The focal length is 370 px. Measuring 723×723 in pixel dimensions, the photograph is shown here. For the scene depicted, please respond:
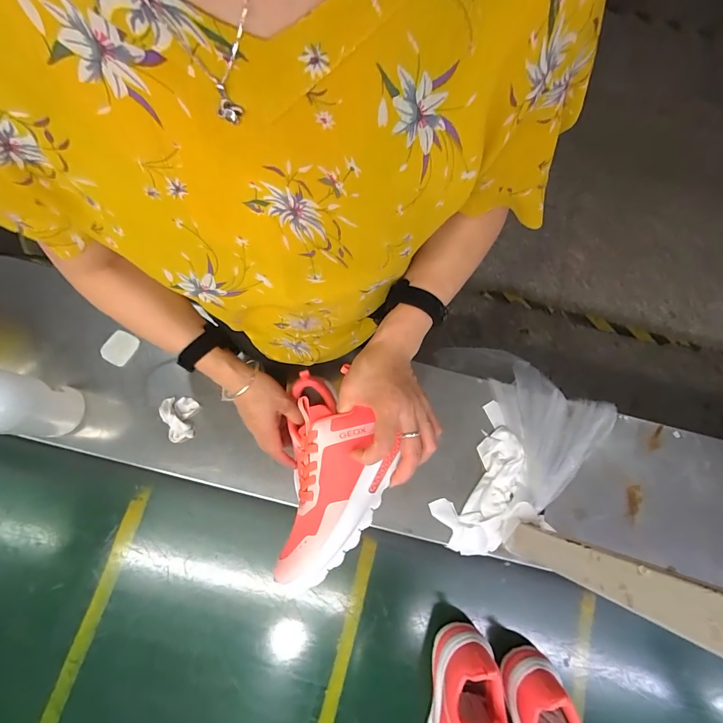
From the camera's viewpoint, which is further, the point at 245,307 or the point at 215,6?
the point at 245,307

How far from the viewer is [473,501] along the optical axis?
567 mm

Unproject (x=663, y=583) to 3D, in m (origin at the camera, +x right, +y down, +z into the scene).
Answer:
(0.242, 0.178, 0.297)

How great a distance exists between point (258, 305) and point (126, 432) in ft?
1.366

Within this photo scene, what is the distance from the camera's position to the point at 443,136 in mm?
221

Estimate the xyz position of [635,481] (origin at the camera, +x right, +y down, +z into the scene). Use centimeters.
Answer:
(44.7, 19.5, 60.4)

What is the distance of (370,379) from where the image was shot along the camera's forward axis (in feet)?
1.211

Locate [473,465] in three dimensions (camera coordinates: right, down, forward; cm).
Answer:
(17.8, 16.4, 58.6)

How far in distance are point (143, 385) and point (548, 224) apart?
154.0 cm

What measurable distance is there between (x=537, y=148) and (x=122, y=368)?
626mm

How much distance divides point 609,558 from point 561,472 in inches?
9.05

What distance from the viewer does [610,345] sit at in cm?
140.4

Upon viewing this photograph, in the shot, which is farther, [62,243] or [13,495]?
[13,495]

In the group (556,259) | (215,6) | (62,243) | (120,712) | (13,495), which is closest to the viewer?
(215,6)

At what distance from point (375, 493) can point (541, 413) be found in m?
0.369

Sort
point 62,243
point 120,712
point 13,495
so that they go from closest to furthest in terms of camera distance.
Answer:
1. point 62,243
2. point 120,712
3. point 13,495

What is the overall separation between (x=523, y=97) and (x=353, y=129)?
0.104 meters

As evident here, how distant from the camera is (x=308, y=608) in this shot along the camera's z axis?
541 millimetres

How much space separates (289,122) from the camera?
19.7 cm

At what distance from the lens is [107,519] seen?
2.079 ft

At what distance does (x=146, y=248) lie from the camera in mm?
259

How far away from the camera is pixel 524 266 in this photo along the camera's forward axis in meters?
1.468

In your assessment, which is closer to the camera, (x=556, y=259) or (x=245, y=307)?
(x=245, y=307)
